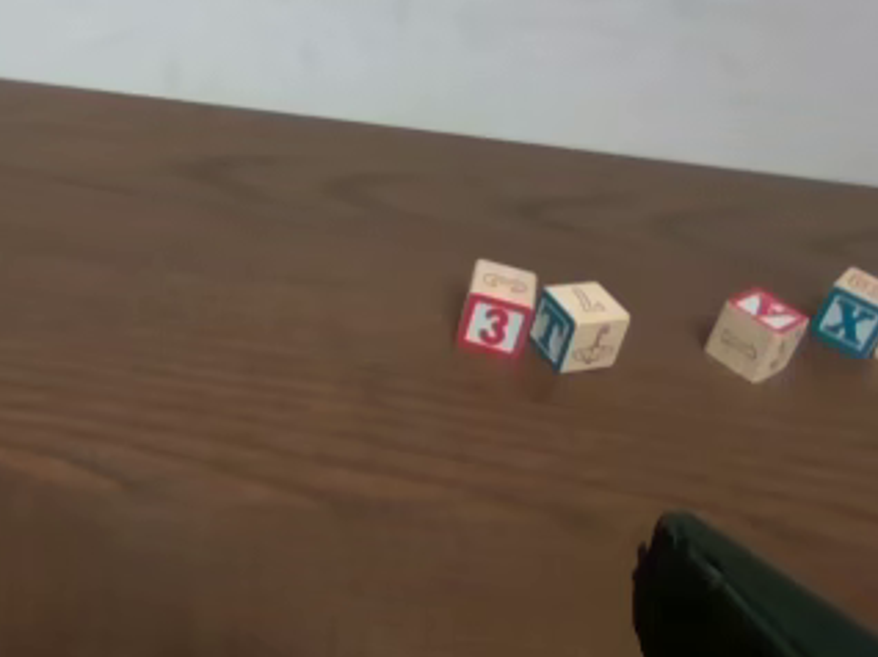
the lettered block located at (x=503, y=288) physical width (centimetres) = 3.0
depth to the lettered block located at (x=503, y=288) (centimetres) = 40.7
